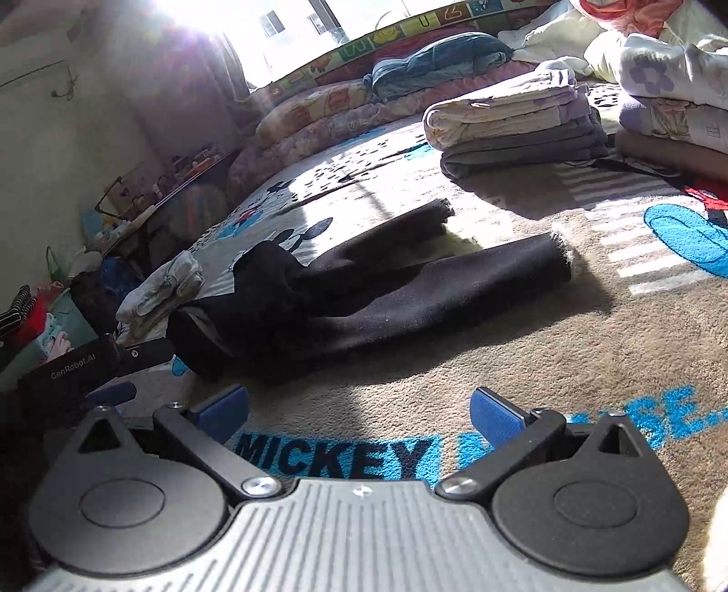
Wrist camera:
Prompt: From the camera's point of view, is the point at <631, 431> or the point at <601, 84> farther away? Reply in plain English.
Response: The point at <601, 84> is more distant.

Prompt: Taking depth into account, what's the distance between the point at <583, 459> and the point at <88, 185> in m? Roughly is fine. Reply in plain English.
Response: It comes to 2.31 meters.

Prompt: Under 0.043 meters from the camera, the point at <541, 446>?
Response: no

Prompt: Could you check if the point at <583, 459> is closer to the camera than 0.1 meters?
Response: yes

